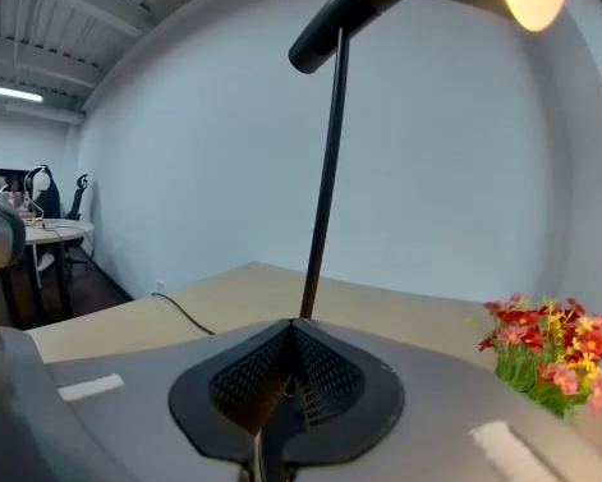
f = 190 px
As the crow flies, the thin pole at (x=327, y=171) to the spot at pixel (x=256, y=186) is 694 mm.
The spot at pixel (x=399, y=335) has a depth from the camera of 376 mm.
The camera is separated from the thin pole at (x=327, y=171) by 154 mm.
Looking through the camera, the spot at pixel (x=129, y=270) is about 1364 mm away.
